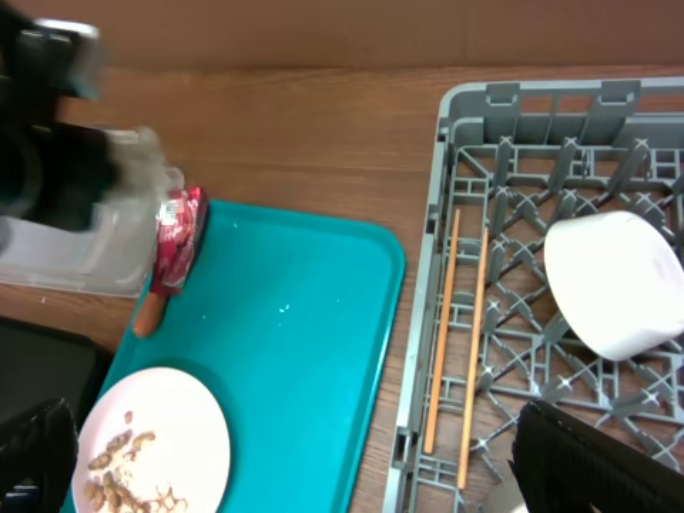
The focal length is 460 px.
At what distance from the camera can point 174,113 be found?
0.68m

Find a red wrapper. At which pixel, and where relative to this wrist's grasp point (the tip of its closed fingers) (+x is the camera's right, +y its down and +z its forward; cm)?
(180, 227), offset (-18.9, -7.0, 45.7)

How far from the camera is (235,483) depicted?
17.62 inches

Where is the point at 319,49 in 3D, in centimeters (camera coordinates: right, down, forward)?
(-3.1, -28.0, 62.2)

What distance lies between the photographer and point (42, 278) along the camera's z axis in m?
0.59

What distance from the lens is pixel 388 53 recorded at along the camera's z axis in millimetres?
603

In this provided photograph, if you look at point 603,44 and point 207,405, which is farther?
point 603,44

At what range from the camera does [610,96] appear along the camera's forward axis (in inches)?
17.18

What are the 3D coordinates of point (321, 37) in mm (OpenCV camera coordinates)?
(-28, -287, 604)

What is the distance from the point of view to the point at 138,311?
0.53 meters

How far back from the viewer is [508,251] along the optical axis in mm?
480

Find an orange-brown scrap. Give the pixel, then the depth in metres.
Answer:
(146,314), 0.520 metres

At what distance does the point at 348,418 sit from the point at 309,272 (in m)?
0.16

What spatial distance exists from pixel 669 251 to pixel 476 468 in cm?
23.2

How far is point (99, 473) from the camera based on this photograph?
0.47 metres

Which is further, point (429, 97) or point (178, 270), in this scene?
point (429, 97)

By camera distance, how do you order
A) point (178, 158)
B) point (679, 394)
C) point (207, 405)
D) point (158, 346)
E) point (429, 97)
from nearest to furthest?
point (679, 394) → point (207, 405) → point (158, 346) → point (429, 97) → point (178, 158)

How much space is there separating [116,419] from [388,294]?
0.33 m

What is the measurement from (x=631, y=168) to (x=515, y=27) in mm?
205
